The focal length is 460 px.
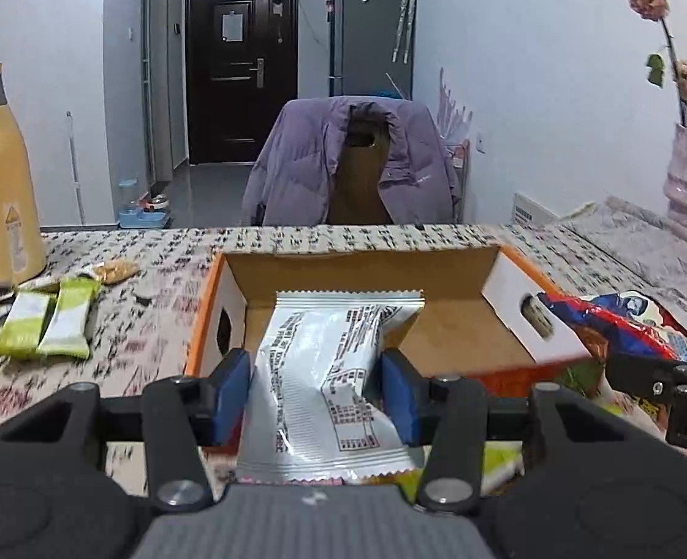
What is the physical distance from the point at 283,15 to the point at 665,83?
13.899 ft

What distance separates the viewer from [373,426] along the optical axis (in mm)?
127

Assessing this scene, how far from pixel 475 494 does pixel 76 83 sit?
115.61 inches

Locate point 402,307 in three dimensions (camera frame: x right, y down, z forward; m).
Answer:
(0.021, 0.010, 0.163)

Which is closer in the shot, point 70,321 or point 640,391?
point 640,391

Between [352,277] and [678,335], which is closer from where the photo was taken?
[678,335]

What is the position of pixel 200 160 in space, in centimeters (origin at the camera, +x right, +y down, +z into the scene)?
(-152.2, -125.6, 459.9)

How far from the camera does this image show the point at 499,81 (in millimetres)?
1718

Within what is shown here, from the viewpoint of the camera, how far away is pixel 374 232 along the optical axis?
75.4 cm

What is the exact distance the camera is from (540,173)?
149.2cm

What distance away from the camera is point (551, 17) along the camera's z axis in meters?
1.26

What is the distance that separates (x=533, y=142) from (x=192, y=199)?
270.0cm

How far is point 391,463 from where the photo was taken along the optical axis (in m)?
0.12

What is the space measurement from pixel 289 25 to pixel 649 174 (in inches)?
166.03

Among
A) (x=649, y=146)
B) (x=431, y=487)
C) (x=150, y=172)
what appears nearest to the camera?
(x=431, y=487)

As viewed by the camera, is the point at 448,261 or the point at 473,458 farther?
the point at 448,261

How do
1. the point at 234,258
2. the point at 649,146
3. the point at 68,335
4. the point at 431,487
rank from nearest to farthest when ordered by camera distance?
the point at 431,487 → the point at 68,335 → the point at 234,258 → the point at 649,146

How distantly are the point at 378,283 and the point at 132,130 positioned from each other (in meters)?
3.02

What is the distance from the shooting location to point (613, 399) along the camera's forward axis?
36.6 cm

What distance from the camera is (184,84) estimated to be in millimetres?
4263

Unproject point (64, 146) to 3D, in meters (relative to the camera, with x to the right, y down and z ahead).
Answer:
(-1.712, -0.798, 2.359)

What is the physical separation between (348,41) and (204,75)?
7.010 ft

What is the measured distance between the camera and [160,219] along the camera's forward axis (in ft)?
8.96
